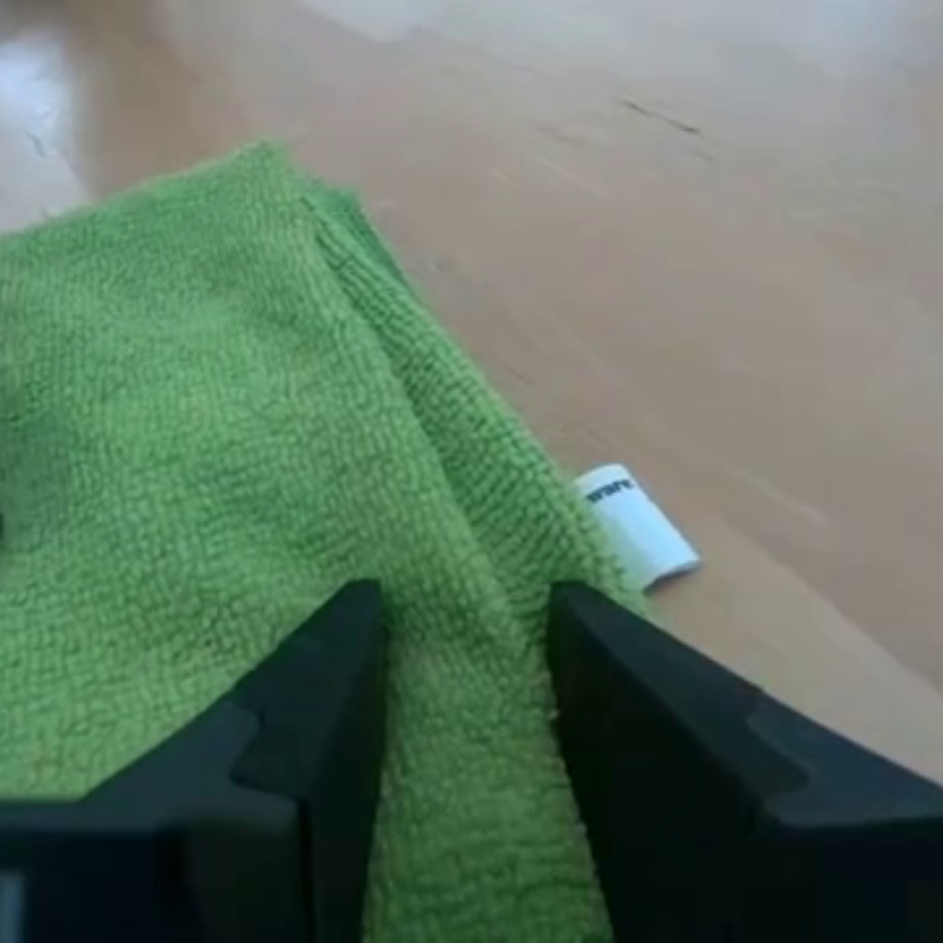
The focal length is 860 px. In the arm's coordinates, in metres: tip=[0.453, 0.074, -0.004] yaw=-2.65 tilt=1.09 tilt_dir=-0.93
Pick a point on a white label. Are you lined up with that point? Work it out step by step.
White label: pixel (640, 525)
Where the gripper would land, going straight down: (479, 618)
Offset right in the picture: about 0.023 m
Offset up in the picture: about 0.015 m
Picture right, in the arm's axes = (cos(yaw), sin(yaw)) = (cos(-2.65), sin(-2.65)) = (-0.882, -0.472)
Picture up, in the arm's axes = (-sin(yaw), cos(yaw)) = (0.472, -0.882)
Move = offset right * picture right + offset up * picture up = 0.023 * (-0.882, -0.472) + 0.015 * (0.472, -0.882) = (-0.013, -0.024) m
New position = tip + move = (0.453, 0.074) + (-0.013, -0.024) = (0.440, 0.050) m
Distance to move = sqrt((-0.013)^2 + (-0.024)^2) = 0.027 m
Lined up (within 0.02 m)? 0.027 >= 0.02, so no
